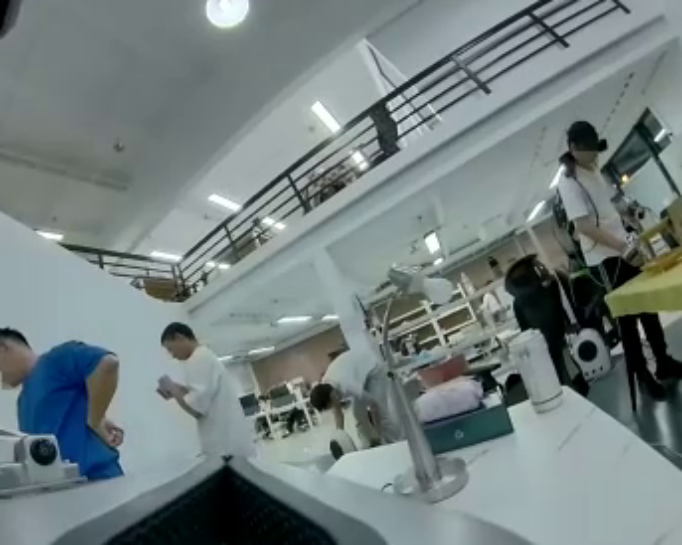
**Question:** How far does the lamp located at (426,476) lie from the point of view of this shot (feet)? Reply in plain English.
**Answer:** That's 1.6 feet.

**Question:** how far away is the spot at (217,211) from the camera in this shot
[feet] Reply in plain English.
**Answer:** Roughly 22.3 feet.

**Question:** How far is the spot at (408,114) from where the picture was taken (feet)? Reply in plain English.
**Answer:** 12.4 feet, roughly.

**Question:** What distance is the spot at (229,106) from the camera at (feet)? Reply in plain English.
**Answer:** Roughly 14.8 feet.

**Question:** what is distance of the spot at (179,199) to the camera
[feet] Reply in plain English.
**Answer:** The camera is 17.8 feet from the spot at (179,199).

